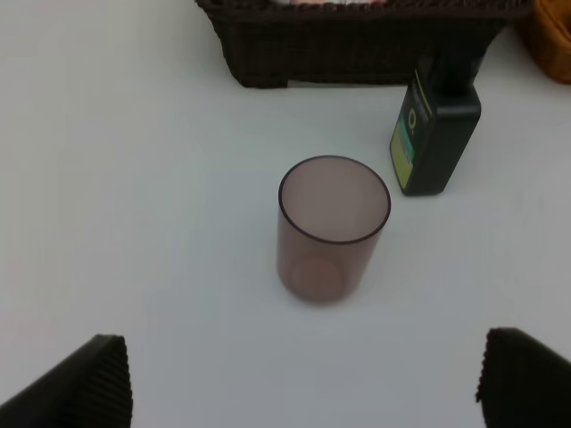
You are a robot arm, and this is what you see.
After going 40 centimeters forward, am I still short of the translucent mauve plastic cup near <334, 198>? nope
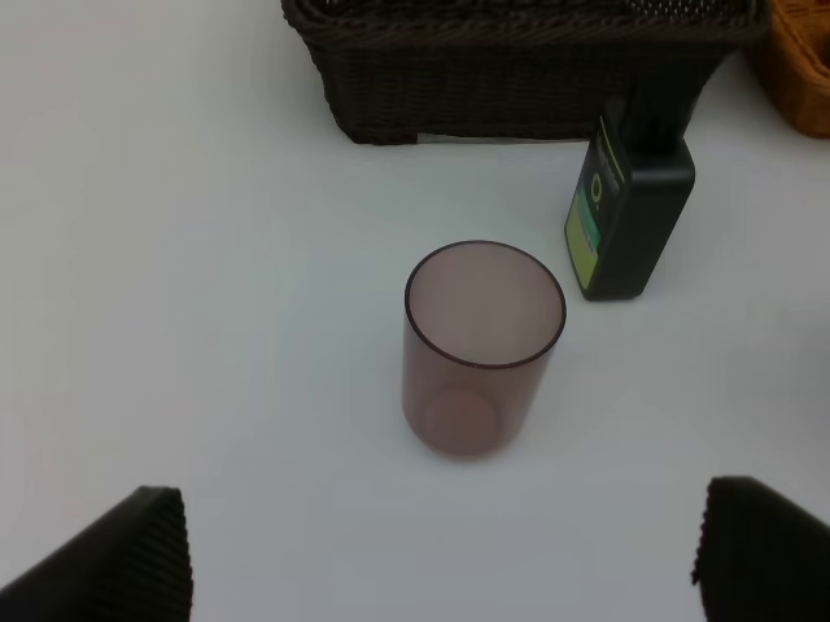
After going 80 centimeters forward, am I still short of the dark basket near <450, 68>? nope
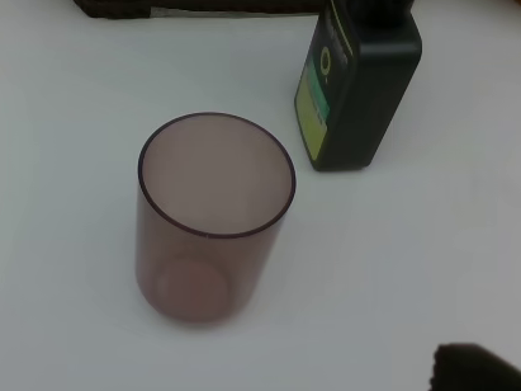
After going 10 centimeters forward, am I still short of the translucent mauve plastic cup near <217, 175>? yep
